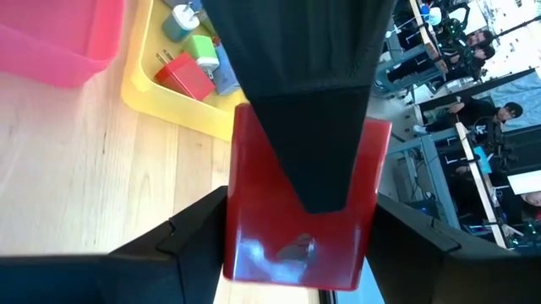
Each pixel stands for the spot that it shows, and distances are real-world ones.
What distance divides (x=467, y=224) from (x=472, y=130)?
3.146 feet

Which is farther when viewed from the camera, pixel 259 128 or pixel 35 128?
pixel 35 128

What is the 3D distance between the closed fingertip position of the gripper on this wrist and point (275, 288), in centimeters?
29.4

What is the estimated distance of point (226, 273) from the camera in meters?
0.089

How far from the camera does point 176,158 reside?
30.9 centimetres

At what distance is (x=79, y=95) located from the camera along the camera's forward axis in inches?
10.02

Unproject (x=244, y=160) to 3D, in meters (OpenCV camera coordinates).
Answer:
(-0.007, 0.003, 0.083)

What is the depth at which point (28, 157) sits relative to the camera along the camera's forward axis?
0.704 feet

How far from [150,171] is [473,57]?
4231 millimetres

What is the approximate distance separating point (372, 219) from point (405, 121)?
4330mm

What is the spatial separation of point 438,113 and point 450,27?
1.130 metres

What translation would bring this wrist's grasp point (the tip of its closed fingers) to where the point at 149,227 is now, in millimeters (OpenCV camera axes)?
(-127, 56, 156)

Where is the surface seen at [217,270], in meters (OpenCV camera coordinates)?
(-0.016, 0.038, 0.087)

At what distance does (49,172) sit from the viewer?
0.221 metres

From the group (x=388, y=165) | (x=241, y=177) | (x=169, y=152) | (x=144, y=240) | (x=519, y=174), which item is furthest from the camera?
(x=388, y=165)

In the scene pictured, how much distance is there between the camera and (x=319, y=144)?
0.218 feet

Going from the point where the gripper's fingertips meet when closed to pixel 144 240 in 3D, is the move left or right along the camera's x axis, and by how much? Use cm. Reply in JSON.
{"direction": "left", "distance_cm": 3.9}

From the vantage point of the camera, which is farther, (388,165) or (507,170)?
(388,165)

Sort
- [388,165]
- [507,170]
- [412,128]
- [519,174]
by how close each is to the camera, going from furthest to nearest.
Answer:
[412,128] > [388,165] > [507,170] > [519,174]

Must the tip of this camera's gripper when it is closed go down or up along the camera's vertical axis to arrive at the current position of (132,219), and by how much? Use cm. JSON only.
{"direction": "down", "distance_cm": 4.6}

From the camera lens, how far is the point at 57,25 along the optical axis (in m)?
0.259

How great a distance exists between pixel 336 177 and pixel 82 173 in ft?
0.807

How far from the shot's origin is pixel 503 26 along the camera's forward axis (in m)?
3.281

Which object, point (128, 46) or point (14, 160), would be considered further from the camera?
point (128, 46)

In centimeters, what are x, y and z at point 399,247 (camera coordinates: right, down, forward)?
(3.5, 2.6, 7.4)

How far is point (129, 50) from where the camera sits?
0.941ft

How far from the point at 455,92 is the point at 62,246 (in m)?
4.394
